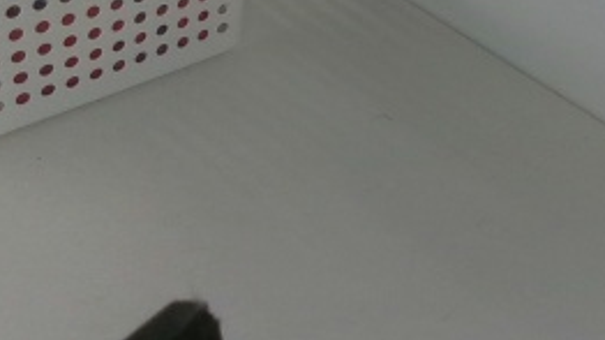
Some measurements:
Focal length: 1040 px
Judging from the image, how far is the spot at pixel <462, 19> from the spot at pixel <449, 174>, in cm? It's about 15.1 centimeters.
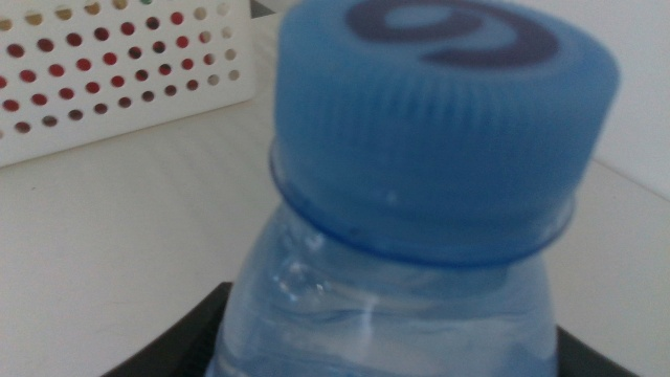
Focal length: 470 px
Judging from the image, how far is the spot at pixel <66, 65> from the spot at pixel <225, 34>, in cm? It's about 10.1 centimeters.
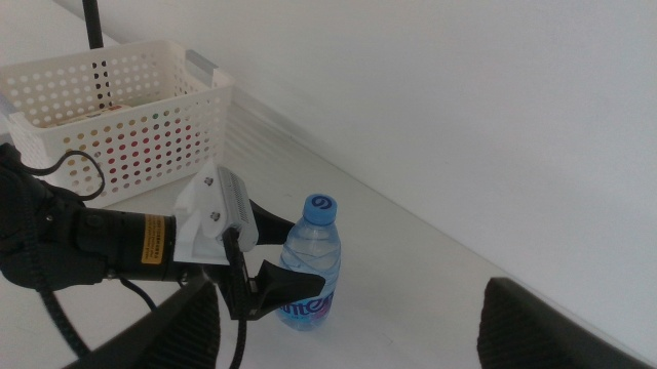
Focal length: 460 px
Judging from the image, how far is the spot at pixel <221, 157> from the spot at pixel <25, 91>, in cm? It's about 27.2 centimeters.
